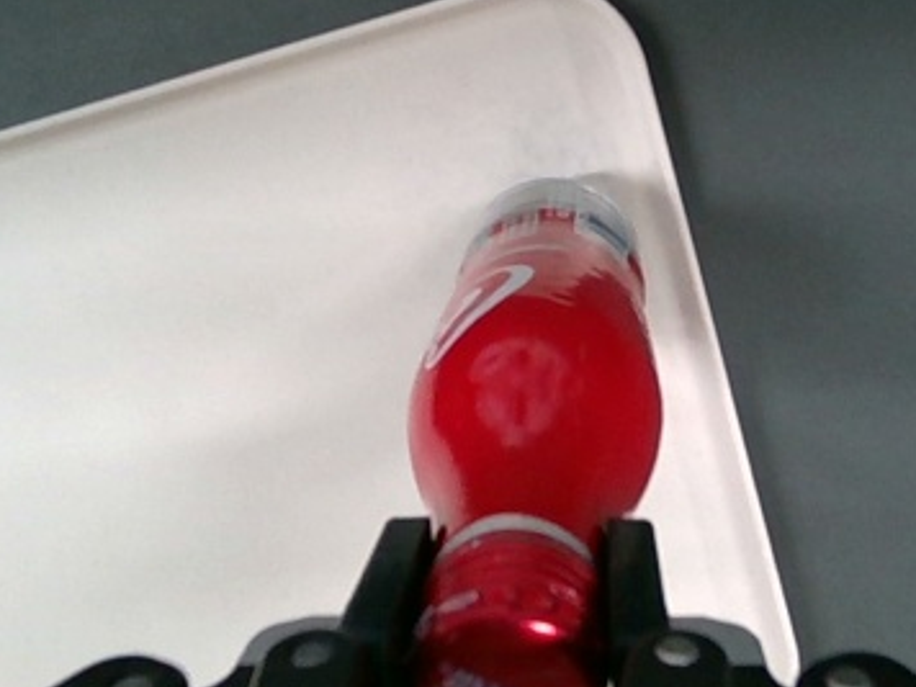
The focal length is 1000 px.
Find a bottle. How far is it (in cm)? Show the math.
Pixel: (536, 412)
Edge pixels: (418, 478), (647, 478)
Apparent span = 647 - 418 = 229 px
Physical span ≈ 4.1 cm
Distance = focal length · physical span / apparent span = 1000 · 4.1 / 229 = 17.9 cm
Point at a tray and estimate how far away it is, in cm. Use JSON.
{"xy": [73, 369], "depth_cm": 33.9}
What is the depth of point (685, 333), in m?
0.319
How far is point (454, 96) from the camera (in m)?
0.312
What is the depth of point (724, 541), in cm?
33.0
